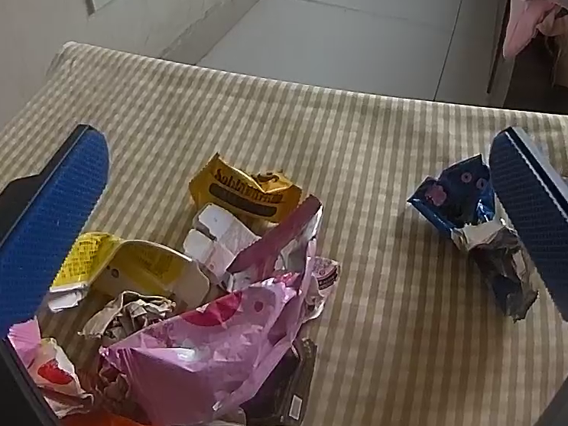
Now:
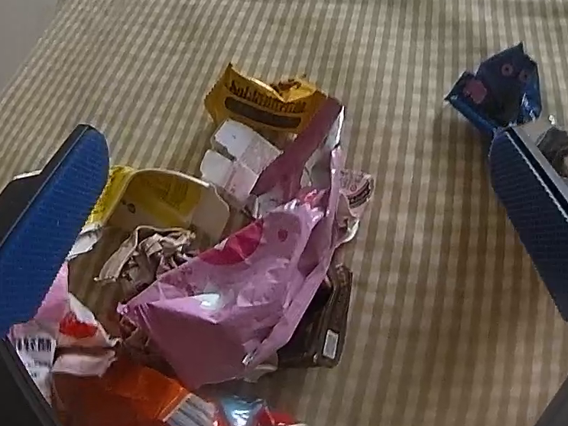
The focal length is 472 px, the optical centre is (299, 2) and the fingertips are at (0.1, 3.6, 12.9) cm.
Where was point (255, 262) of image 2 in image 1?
[231, 327]
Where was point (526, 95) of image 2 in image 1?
[481, 200]
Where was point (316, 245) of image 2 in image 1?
[286, 318]
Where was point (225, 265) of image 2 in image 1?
[204, 326]
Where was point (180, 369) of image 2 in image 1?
[155, 413]
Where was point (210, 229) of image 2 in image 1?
[189, 299]
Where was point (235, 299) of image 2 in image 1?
[211, 354]
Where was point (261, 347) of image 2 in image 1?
[230, 397]
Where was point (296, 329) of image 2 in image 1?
[261, 387]
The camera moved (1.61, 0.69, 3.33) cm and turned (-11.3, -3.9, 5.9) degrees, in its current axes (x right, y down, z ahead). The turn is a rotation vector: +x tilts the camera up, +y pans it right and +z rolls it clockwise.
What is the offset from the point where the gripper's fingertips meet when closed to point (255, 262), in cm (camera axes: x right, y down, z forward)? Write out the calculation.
In image 1: (231, 327)
Lens distortion: too large to triangulate
Depth by eye ≈ 16.8 cm
Right of the camera ≈ -1.8 cm
Down from the camera ≈ 10.5 cm
Offset = (right, down, depth) - fingertips = (-1.8, 10.5, 16.8) - (0.1, 3.6, 12.9) = (-1.9, 6.9, 3.9) cm
Between the fingers? no
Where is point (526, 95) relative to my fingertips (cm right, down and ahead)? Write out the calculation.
In image 1: (481, 200)
Lens distortion: too large to triangulate
Depth by eye ≈ 25.0 cm
Right of the camera ≈ 13.3 cm
Down from the camera ≈ 5.4 cm
Offset = (right, down, depth) - fingertips = (13.3, 5.4, 25.0) - (0.1, 3.6, 12.9) = (13.2, 1.8, 12.1) cm
Between the fingers? no
